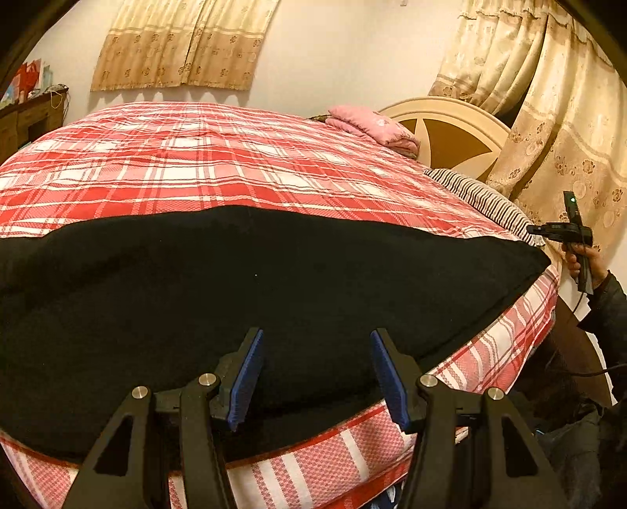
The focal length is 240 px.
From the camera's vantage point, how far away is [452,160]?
3.885 feet

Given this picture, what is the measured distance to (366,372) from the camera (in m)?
0.142

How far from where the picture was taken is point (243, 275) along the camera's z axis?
5.76 inches

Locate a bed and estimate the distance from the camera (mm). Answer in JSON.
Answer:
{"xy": [204, 157], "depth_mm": 305}

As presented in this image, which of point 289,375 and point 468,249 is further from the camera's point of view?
point 468,249

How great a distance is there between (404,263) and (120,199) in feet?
0.965

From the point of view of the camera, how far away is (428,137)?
1.292 m

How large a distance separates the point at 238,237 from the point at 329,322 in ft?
0.278

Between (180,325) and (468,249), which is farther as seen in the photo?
(468,249)

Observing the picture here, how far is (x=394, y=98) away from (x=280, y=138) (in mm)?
1544

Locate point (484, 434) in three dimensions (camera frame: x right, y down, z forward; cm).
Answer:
(5.3, 5.2, 4.8)

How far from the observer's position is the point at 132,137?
0.315 metres

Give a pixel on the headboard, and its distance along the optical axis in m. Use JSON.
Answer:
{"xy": [451, 129], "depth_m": 1.134}

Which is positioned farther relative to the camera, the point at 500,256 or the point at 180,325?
the point at 500,256

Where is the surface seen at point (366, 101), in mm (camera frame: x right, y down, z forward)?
(451, -1514, 1737)

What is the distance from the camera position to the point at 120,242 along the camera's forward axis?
113 mm

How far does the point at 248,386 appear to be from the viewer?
0.272ft

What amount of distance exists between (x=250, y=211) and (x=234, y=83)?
7.068 ft

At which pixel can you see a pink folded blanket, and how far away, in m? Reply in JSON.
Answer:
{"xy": [372, 129], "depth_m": 1.174}

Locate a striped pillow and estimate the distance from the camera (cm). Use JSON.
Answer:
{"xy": [478, 196], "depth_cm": 81.5}

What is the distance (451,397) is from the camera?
0.063m
